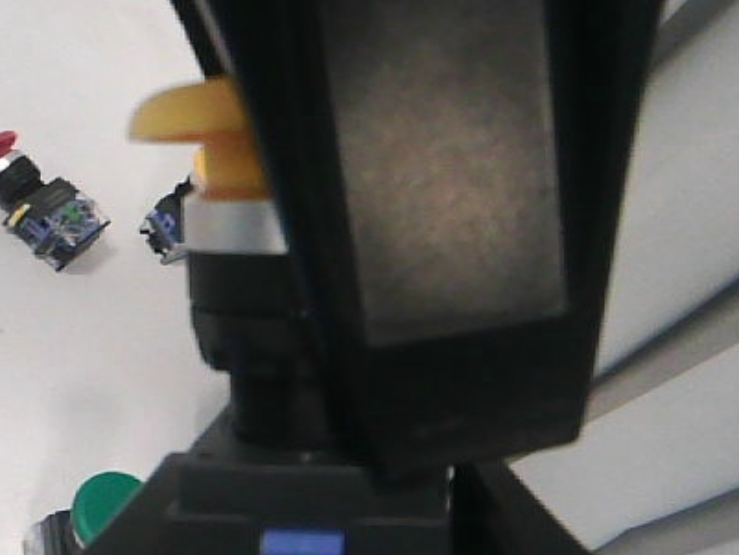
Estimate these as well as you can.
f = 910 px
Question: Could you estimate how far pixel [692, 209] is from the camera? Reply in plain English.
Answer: Its depth is about 442 millimetres.

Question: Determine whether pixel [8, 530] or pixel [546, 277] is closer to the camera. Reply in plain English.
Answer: The closer one is pixel [546, 277].

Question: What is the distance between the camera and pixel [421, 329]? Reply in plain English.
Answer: Depth: 84 millimetres.

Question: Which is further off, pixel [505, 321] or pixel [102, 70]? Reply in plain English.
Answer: It's pixel [102, 70].

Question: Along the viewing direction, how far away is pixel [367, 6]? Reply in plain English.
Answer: Estimated at 72 millimetres.

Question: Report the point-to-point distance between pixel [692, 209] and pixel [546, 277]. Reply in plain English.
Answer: 384 millimetres or so.

